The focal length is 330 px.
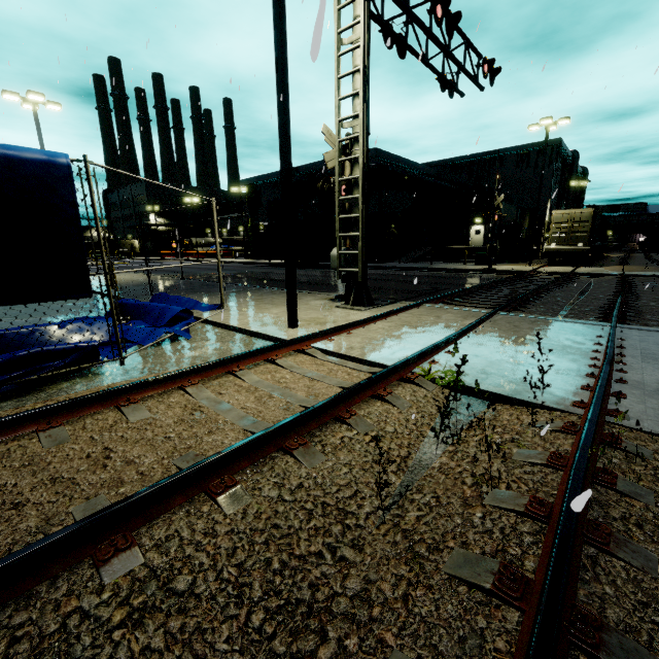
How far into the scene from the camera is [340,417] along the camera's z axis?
11.5 feet

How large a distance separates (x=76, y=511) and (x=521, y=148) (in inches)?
2411

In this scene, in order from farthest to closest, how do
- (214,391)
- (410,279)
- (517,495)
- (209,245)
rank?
(209,245) > (410,279) > (214,391) > (517,495)

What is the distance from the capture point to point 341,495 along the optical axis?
8.38 ft

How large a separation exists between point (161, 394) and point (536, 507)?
13.3ft

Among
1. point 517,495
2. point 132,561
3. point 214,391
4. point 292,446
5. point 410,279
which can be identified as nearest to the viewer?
point 132,561

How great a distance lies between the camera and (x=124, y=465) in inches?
111

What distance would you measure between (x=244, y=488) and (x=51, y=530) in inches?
48.3

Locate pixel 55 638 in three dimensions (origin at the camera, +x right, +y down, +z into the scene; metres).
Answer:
(-1.30, 1.46, 1.56)

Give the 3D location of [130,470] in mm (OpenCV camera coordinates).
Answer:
(-1675, 1181, 2770)

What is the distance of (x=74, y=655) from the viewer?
1.51 meters

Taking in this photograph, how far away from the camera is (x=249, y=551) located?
206 cm

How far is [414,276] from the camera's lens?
2183cm

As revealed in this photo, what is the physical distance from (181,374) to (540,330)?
6.92 meters

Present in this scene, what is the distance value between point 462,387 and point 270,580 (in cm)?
327

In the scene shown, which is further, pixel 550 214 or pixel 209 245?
pixel 209 245

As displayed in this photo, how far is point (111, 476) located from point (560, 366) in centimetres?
570

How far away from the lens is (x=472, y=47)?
11914mm

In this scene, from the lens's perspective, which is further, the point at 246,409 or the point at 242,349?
the point at 242,349

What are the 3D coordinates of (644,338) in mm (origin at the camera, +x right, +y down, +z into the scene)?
(5952, 166, 6234)

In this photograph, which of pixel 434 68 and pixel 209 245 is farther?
pixel 209 245

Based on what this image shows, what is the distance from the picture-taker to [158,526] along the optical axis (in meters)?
2.17

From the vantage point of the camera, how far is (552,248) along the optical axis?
83.5 feet
